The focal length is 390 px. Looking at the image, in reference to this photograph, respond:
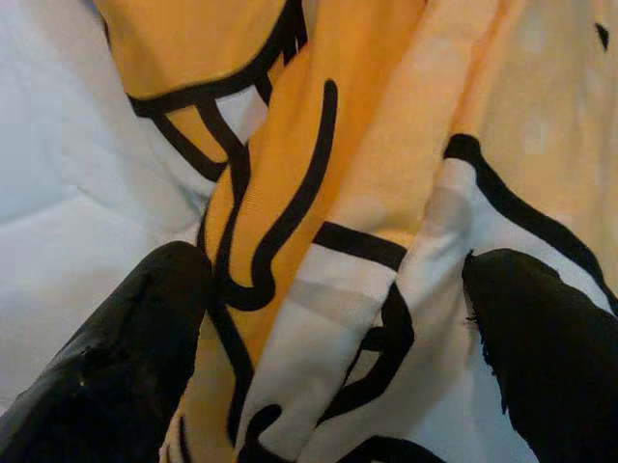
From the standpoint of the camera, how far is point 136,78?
121mm

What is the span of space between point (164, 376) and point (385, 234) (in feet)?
0.171

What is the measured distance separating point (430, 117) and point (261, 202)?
4.7 cm

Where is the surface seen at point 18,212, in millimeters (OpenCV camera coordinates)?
(-90, -5, 124)

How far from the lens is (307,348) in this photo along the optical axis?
8.6 cm

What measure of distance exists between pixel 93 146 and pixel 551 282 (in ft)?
0.450

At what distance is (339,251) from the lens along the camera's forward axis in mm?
87

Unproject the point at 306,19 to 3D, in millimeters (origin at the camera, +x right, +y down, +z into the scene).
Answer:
(0, -64, 122)

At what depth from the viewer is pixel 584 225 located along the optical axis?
110 millimetres

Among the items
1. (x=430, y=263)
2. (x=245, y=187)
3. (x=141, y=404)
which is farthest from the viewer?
(x=245, y=187)

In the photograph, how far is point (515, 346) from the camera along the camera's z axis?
80mm

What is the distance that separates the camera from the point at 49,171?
0.127 meters

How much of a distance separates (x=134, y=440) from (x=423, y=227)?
0.224 ft

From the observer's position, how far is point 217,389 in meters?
0.106

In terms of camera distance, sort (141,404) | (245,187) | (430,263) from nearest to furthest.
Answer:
(141,404) → (430,263) → (245,187)

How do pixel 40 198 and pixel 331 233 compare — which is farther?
pixel 40 198

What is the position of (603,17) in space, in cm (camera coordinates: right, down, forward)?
(10.7, -7.5, 14.1)

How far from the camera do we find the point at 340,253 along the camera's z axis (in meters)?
0.087

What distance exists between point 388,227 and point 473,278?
0.030m

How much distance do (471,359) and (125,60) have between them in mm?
132

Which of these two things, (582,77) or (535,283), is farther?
(582,77)

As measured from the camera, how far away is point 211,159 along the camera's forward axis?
4.81 inches

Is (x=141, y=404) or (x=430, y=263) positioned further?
(x=430, y=263)
